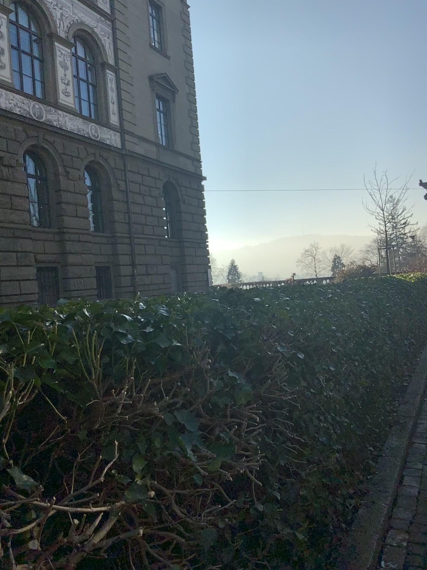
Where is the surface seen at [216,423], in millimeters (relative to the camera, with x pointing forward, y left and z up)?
(1666, -11, -507)

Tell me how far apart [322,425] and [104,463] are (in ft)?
5.51

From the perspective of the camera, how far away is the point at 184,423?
143 cm

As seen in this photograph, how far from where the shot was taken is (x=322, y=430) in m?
2.63

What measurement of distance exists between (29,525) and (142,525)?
43 cm

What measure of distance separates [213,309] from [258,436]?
54 centimetres

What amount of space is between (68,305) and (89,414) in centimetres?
30

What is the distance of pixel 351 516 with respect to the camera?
278 centimetres

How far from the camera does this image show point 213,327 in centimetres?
182

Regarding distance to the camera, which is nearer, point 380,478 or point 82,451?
point 82,451

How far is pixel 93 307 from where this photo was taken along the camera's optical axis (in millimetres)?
1261

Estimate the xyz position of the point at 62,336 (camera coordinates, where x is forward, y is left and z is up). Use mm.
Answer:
(1149, 364, -139)

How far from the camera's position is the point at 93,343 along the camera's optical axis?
1.21m

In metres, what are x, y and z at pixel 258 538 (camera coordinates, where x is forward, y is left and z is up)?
(1.68, -0.16, -0.92)

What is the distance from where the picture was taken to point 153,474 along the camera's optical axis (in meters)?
1.39

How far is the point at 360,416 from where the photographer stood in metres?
3.92

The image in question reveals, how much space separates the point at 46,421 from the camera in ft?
4.03

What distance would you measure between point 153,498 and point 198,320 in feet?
1.99

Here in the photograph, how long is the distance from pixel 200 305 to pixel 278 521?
86cm
